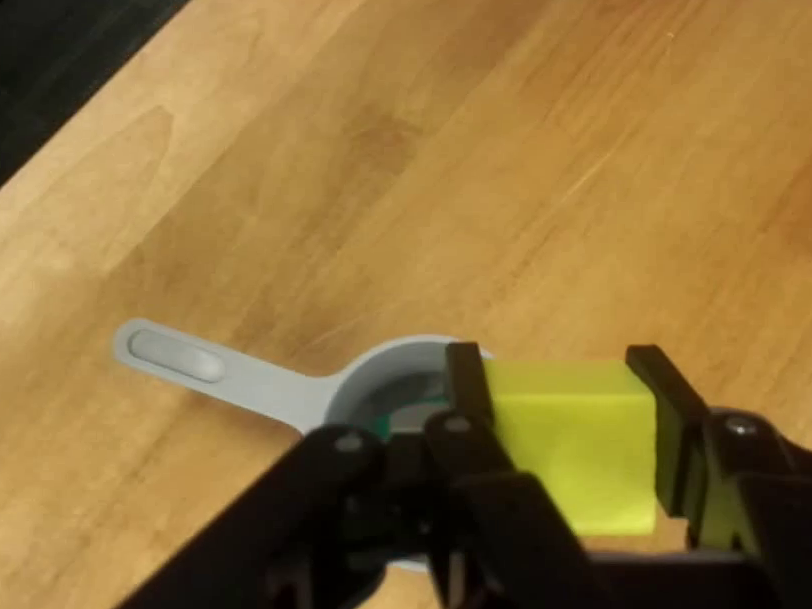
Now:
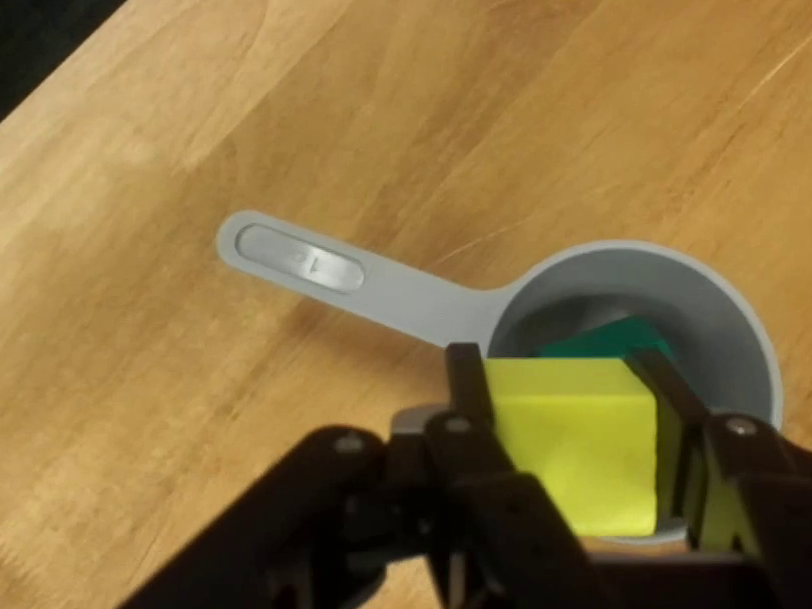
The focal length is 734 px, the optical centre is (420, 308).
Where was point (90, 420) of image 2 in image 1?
[21, 486]
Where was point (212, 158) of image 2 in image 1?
[124, 265]
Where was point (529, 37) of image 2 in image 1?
[384, 159]
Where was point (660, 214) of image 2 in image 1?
[488, 301]
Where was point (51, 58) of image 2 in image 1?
[15, 128]
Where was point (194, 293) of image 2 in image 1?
[108, 378]
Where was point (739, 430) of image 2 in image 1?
on the gripper
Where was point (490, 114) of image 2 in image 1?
[351, 223]
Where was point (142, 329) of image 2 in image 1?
[65, 409]
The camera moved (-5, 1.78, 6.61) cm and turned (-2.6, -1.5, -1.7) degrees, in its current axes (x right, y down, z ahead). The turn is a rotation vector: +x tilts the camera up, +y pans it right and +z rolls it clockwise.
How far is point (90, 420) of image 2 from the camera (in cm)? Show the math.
Match in image 1: (21, 486)
Lens distortion: small
With the camera's turn undone = (21, 486) rotated by (2.6, 1.5, 1.7) degrees = (45, 438)
Shift in x = 45 - 90 = -45 px
Pixels from centre = 45 - 420 = -375 px
Depth = (focal length * move right - pixels from centre * move ahead) / shift = (734 * (-5) - (-375) * 6.61) / (-45) = (-3670 - (-2478.75)) / (-45) = -1191.25 / (-45) = 26.5 cm
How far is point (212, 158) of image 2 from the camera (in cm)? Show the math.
Match in image 1: (124, 265)
Lens distortion: small
With the camera's turn undone = (124, 265) rotated by (2.6, 1.5, 1.7) degrees = (147, 224)
Shift in y = 224 - 158 = 66 px
Pixels from centre = 224 - 308 = -84 px
Depth = (focal length * move down - pixels from centre * move ahead) / shift = (734 * 1.78 - (-84) * 6.61) / 66 = (1306.52 - (-555.24)) / 66 = 1861.76 / 66 = 28.2 cm
